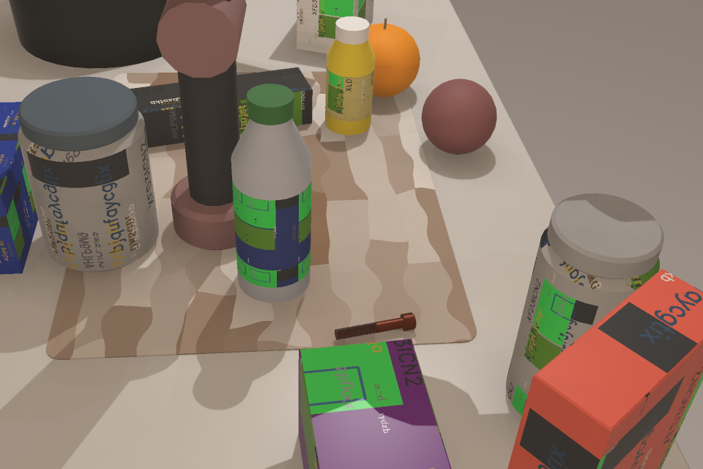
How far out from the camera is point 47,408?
1.711ft

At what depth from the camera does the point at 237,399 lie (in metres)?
0.533

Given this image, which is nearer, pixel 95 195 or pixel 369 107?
pixel 95 195

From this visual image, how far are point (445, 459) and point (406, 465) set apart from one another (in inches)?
0.79

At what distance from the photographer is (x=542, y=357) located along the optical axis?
1.602 ft

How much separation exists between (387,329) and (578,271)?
6.73 inches

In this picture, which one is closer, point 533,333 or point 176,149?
point 533,333

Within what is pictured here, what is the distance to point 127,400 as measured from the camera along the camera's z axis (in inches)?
20.83

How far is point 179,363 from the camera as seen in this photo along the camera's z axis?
555 mm

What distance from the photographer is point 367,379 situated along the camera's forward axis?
0.451 m

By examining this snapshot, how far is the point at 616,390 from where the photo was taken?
1.053 feet

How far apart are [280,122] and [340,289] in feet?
0.496

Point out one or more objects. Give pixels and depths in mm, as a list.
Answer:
- jar (88, 172): 558 mm
- bolt (378, 327): 576 mm

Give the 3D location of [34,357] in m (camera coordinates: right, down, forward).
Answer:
(-0.212, 0.083, 0.553)

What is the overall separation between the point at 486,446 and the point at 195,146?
291 millimetres

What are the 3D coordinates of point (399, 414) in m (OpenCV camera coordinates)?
(0.025, 0.094, 0.433)

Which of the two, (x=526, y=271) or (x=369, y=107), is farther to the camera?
(x=369, y=107)

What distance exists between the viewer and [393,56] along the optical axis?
31.26 inches
